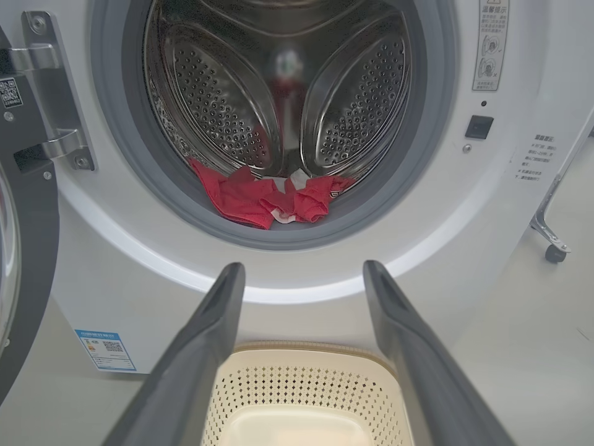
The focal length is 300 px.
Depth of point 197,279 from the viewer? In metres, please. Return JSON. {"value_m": 0.364}
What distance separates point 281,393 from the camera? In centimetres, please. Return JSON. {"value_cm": 45.4}
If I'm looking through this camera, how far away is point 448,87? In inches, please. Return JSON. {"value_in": 10.0}
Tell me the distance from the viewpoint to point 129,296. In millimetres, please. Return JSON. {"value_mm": 379}
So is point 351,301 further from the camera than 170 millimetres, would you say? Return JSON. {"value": true}
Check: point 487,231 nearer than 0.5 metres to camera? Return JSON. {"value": true}
